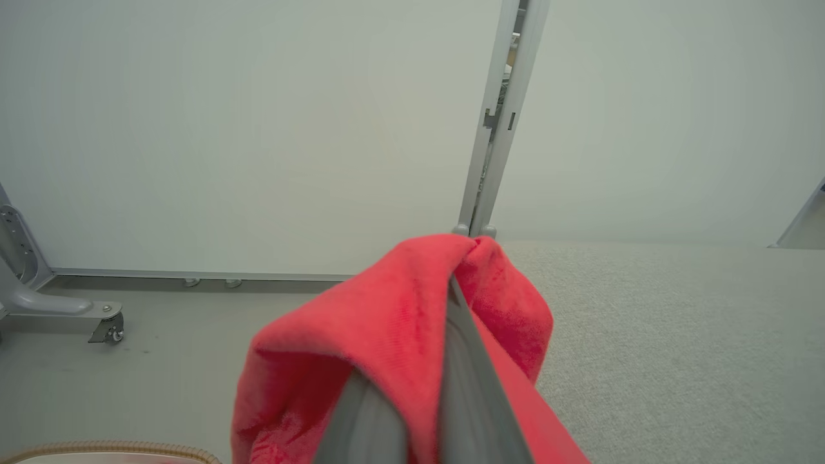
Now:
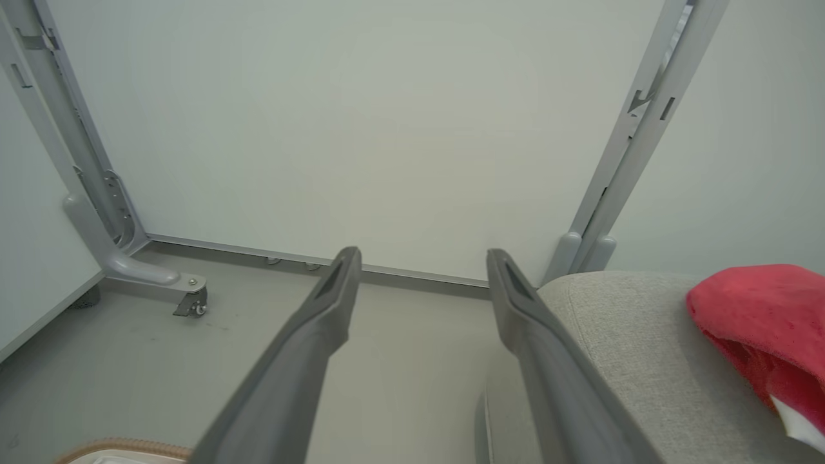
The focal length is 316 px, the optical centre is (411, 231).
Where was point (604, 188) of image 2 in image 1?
[478, 187]
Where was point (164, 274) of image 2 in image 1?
[75, 303]
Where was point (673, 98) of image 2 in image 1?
[514, 113]
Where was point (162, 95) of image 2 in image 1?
[65, 126]
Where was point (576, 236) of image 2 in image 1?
[464, 227]
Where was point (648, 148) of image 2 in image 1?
[504, 152]
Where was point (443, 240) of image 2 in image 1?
[355, 242]
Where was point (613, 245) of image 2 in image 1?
[494, 231]
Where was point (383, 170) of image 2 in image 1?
[292, 184]
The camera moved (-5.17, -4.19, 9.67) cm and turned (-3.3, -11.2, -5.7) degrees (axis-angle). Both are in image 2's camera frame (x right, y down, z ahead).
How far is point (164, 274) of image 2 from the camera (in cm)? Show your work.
Match in image 1: (75, 303)
Lens distortion: too large to triangulate
Estimated depth ≈ 62.6 cm
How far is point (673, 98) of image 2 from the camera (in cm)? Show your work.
Match in image 1: (514, 113)
Lens distortion: too large to triangulate
Estimated depth ≈ 46.8 cm
